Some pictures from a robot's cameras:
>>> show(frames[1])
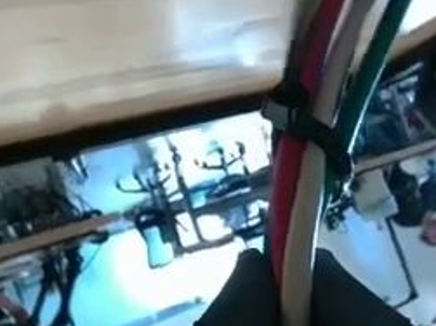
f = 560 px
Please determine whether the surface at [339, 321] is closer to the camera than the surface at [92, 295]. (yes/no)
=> yes
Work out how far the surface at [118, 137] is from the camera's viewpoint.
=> That's 0.548 m.
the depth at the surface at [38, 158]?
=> 0.509 m.
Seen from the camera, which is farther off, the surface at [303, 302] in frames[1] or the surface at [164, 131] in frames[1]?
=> the surface at [164, 131] in frames[1]
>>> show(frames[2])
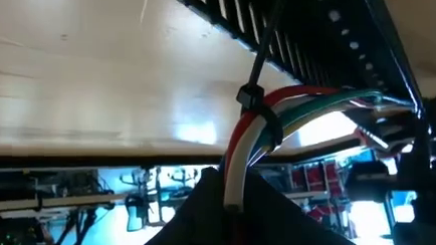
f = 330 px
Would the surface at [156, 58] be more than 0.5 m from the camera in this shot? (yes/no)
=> no
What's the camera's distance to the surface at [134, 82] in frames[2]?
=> The depth is 0.258 m.
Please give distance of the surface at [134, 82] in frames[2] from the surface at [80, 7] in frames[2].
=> 0.103 m
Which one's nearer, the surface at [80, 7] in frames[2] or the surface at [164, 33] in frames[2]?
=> The surface at [80, 7] in frames[2] is nearer.
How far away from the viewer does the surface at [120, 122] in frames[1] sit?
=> Roughly 0.547 m from the viewpoint.
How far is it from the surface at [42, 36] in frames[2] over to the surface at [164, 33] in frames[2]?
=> Close to 0.067 m.
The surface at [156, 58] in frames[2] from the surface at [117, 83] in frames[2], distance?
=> Close to 0.052 m.
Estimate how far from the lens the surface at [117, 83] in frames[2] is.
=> Roughly 0.254 m.
